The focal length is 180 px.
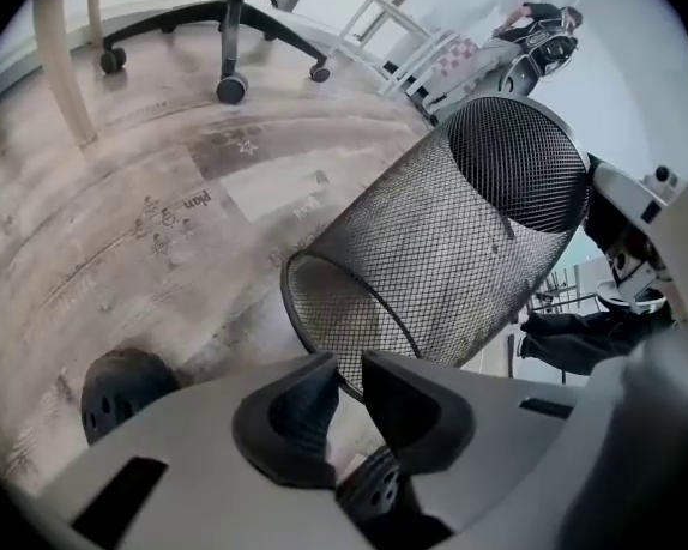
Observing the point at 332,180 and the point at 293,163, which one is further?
the point at 332,180

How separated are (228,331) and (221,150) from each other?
0.936 ft

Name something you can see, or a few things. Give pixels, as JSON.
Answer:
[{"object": "wastebasket", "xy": [451, 258]}]

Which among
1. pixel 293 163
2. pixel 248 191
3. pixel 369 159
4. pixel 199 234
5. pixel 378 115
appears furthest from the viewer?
pixel 378 115

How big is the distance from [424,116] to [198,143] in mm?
1701

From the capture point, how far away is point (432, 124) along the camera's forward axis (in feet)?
3.912

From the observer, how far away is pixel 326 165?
0.354 meters

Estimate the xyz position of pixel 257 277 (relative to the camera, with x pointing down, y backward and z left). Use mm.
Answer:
(4, -234, 118)

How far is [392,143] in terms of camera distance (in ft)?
1.906

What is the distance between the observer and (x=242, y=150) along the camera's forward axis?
255mm

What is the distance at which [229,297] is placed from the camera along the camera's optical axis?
0.209 metres

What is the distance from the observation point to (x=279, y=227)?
0.268m

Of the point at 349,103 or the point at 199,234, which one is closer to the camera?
the point at 199,234

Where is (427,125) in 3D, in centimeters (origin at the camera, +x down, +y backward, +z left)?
(-115.5, -106.5, -64.0)

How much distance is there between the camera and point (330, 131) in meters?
0.394

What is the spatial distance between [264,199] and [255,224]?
4.8cm

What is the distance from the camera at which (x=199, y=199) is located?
0.675ft

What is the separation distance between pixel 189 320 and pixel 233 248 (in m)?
0.106
